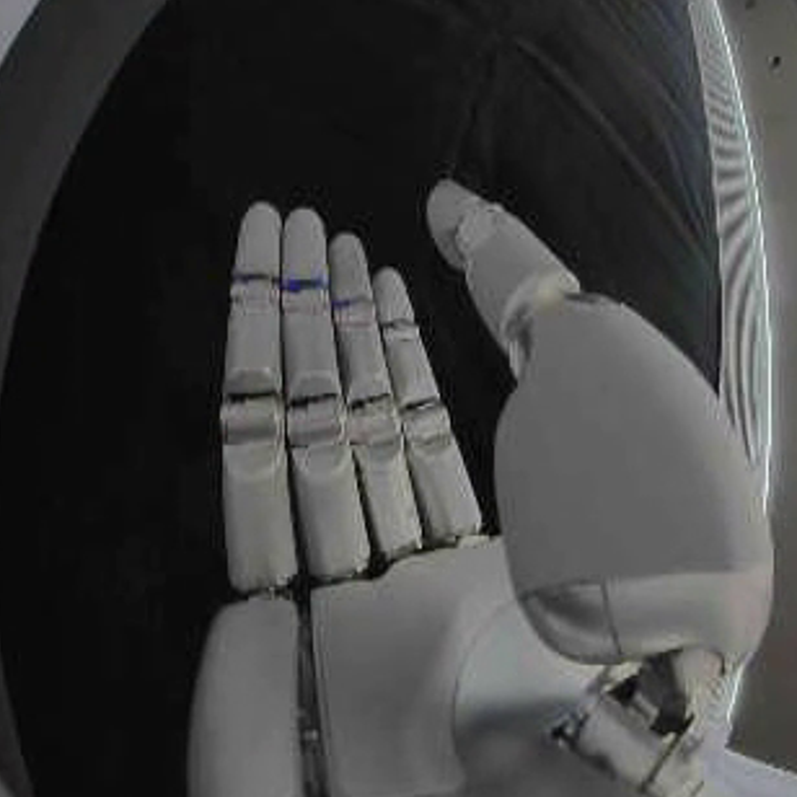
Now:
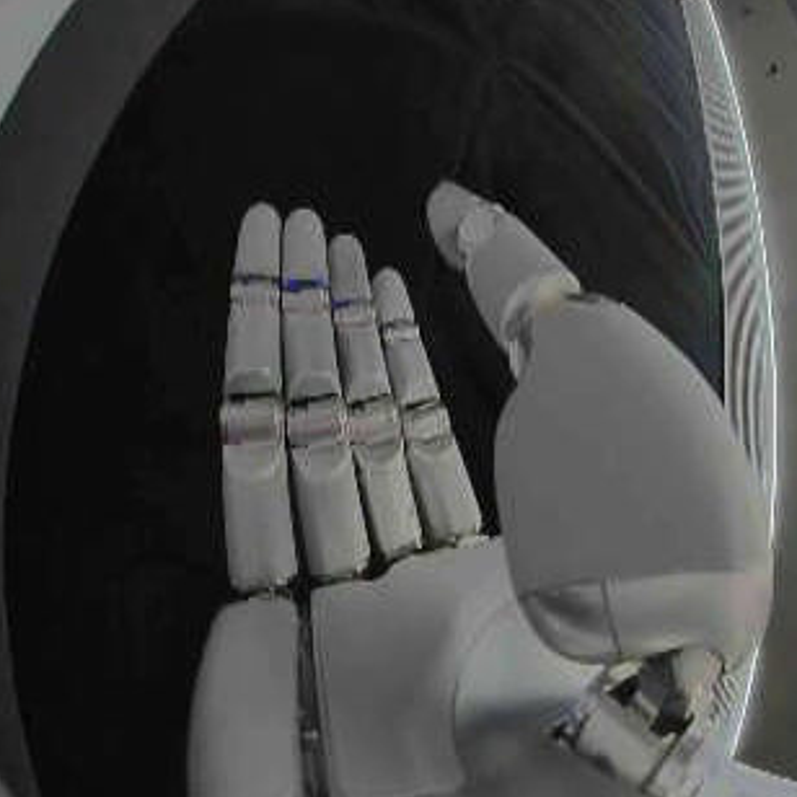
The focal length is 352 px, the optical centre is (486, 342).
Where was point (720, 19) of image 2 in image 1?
[724, 9]
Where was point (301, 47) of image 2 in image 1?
[302, 17]
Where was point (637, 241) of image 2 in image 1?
[637, 227]
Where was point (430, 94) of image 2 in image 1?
[433, 69]
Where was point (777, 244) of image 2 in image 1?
[776, 238]
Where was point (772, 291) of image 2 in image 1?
[769, 287]
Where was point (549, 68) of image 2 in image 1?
[553, 49]
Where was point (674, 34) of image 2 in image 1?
[677, 23]
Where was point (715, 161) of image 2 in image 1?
[716, 152]
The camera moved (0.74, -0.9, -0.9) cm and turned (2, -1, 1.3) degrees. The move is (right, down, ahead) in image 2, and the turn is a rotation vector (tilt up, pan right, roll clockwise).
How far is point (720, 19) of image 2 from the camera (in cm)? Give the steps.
In image 1: (724, 9)
Lens distortion: too large to triangulate
Depth by eye ~ 157.6 cm
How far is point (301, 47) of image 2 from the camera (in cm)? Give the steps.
In image 1: (302, 17)
Lens distortion: too large to triangulate
Depth by eye ~ 50.2 cm
